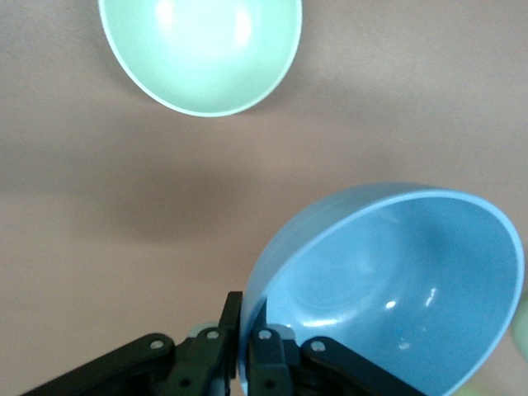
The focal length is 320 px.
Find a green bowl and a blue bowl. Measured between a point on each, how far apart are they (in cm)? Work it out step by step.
Green bowl: at (208, 58), depth ≈ 26.8 cm
Blue bowl: at (402, 271), depth ≈ 19.8 cm
Difference across the image ≈ 21.2 cm
Depth difference = 26.8 - 19.8 = 7.0 cm
Distance = √(difference across the image² + depth difference²) = √(21.2² + 7.0²) = 22.3 cm
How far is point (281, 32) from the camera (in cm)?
24.7
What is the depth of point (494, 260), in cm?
15.9
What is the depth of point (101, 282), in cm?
35.0
